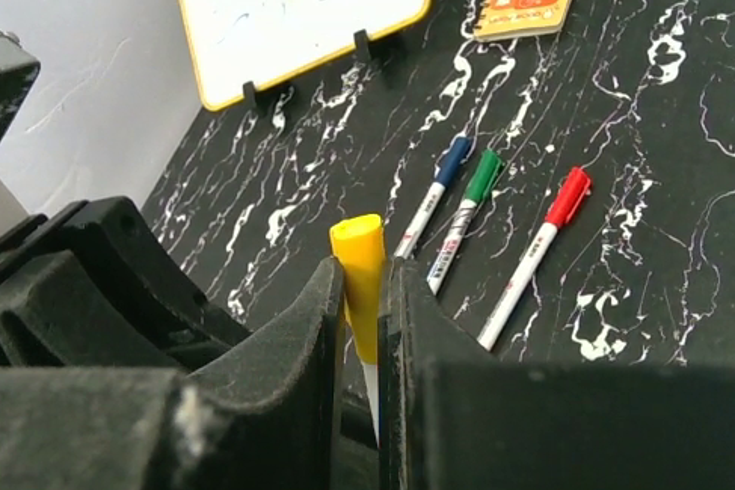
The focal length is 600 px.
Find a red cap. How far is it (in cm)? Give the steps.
Pixel: (575, 187)
Edges: (554, 223), (584, 172)
Size in the image = √((584 - 554)² + (223 - 172)²) = 59 px
Real size ≈ 3.8 cm
Depth = focal length · real size / size in the image = 600 · 3.8 / 59 = 38.6 cm
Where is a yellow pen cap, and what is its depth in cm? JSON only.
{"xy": [355, 237], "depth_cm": 13.9}
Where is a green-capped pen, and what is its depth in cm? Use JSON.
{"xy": [482, 183], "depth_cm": 42.1}
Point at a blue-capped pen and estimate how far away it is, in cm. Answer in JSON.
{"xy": [458, 153], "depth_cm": 44.8}
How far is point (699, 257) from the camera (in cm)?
32.0
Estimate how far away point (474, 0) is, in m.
0.549
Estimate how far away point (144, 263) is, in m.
0.172
